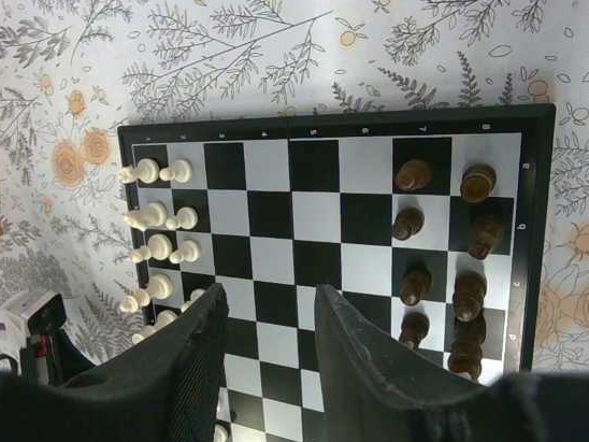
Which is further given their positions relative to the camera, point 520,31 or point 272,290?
point 272,290

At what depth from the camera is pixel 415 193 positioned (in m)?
0.264

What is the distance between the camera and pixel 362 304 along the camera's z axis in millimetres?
293

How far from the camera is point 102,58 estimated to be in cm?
35.4

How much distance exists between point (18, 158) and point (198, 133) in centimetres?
22.0

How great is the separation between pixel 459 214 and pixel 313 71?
0.122 meters

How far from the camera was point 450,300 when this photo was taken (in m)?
0.270

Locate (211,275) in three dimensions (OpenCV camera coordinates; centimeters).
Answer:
(-6.1, 4.0, 33.7)

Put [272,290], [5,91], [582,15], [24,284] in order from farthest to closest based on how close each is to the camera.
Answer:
[24,284], [5,91], [272,290], [582,15]

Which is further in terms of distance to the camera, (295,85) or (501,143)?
(295,85)

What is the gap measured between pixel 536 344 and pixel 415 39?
18.7 cm

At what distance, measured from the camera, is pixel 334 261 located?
294 millimetres

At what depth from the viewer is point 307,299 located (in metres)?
0.308

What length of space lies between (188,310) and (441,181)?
18.3 cm

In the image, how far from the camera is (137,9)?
33.1cm

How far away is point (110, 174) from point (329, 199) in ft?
0.651

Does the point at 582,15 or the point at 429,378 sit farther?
the point at 582,15

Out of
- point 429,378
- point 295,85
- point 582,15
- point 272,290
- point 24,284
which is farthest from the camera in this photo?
point 24,284

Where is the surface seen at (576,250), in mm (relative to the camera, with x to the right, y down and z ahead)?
(150, 16, 253)

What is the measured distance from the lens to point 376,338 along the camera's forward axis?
0.315ft

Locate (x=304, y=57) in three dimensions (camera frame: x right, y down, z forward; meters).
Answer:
(0.006, -0.100, 0.289)

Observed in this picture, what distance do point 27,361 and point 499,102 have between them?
0.367 m

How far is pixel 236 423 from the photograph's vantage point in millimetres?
362
